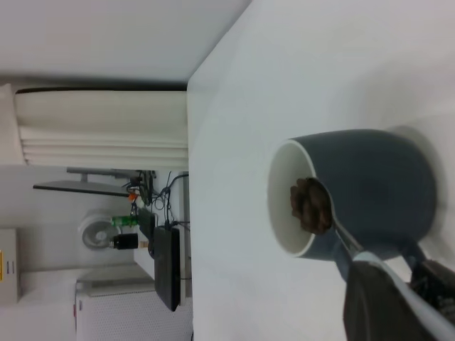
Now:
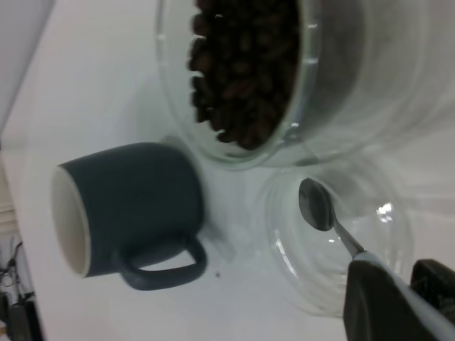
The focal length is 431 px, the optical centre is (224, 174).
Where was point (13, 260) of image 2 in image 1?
[168, 188]
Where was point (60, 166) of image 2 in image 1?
[294, 140]
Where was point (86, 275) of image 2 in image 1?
[299, 256]
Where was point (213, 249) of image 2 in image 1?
hidden
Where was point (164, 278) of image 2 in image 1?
hidden
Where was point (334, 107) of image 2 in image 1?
out of view
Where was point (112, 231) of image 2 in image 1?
[341, 222]
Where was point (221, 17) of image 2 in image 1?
out of view
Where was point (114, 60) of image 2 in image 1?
[354, 29]
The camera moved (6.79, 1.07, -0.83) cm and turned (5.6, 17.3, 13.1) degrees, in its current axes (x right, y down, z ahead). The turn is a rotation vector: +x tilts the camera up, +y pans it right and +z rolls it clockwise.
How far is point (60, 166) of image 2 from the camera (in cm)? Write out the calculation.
Match in image 1: (294, 140)
Lens distortion: small
With the camera's turn undone = (294, 140) rotated by (-5.6, -17.3, -13.1) degrees = (159, 182)
Shift in x = 159 − 60 = 99 px
Pixels from centre = 159 − 224 = -65 px
Depth = (focal length × move right − pixels from centre × move ahead) / shift = (431 × 6.79 − (-65) × (-0.83)) / 99 = (2926.49 − 53.95) / 99 = 2872.54 / 99 = 29.0 cm
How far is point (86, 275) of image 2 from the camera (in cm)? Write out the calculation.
Match in image 1: (299, 256)
Lens distortion: small
With the camera's turn undone = (299, 256) rotated by (-5.6, -17.3, -13.1) degrees = (191, 295)
Shift in x = 191 − 86 = 105 px
Pixels from centre = 191 − 224 = -33 px
Depth = (focal length × move right − pixels from centre × move ahead) / shift = (431 × 6.79 − (-33) × (-0.83)) / 105 = (2926.49 − 27.39) / 105 = 2899.1 / 105 = 27.6 cm
